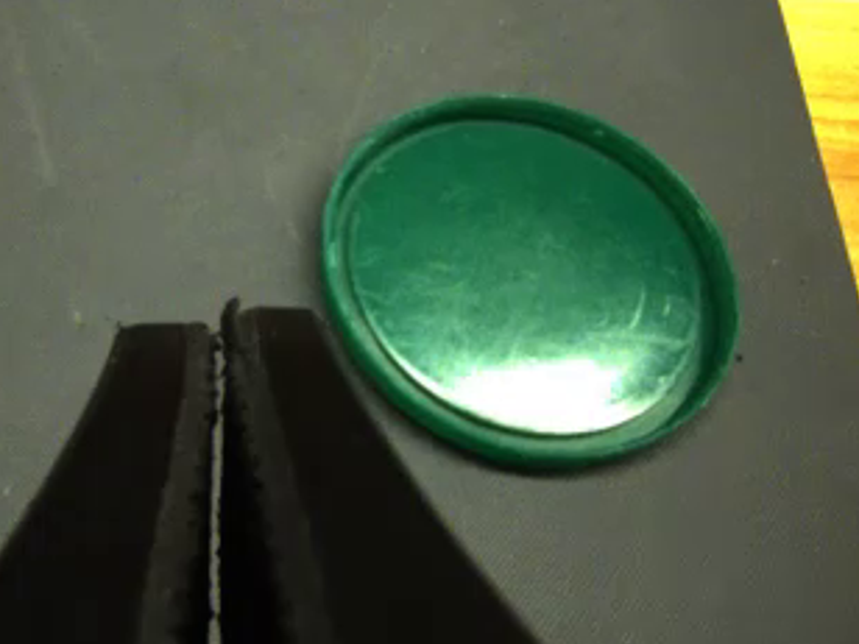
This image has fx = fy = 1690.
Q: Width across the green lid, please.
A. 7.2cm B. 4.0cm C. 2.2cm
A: A. 7.2cm
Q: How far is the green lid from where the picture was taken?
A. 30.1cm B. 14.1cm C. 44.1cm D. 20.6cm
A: A. 30.1cm
